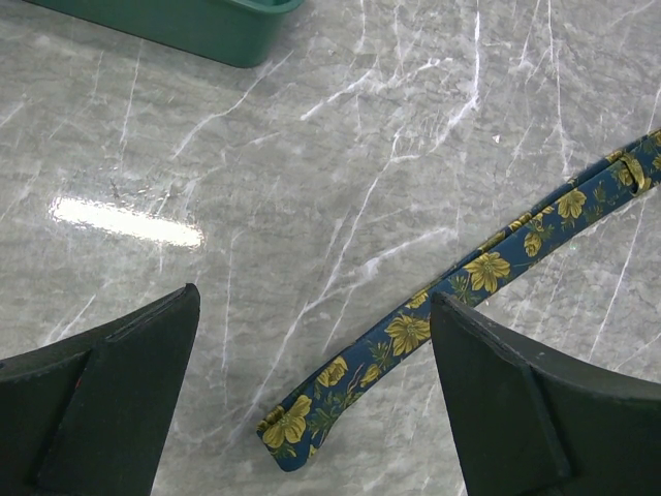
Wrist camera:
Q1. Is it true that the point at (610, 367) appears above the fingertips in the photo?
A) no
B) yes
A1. A

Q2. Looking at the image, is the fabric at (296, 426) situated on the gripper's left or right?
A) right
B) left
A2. B

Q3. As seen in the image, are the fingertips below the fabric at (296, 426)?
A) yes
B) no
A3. B

